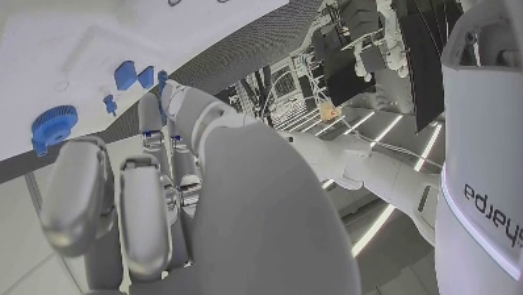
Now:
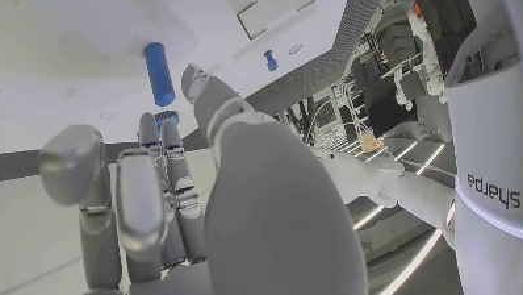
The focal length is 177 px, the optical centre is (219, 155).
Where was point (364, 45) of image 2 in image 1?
[326, 17]
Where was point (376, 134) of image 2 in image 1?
[335, 104]
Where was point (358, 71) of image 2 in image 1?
[318, 42]
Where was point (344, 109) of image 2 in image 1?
[304, 79]
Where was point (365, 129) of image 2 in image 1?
[324, 99]
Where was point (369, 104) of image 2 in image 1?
[328, 75]
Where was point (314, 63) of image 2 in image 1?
[268, 31]
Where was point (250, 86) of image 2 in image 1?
[182, 61]
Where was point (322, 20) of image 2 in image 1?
out of view
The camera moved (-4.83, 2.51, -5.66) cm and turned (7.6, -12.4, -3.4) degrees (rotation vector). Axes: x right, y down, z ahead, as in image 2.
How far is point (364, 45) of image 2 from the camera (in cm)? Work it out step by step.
Match in image 1: (326, 17)
Lens distortion: too large to triangulate
Depth ≈ 140.9 cm
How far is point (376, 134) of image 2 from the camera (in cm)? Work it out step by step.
Match in image 1: (335, 104)
Lens distortion: too large to triangulate
Depth ≈ 191.0 cm
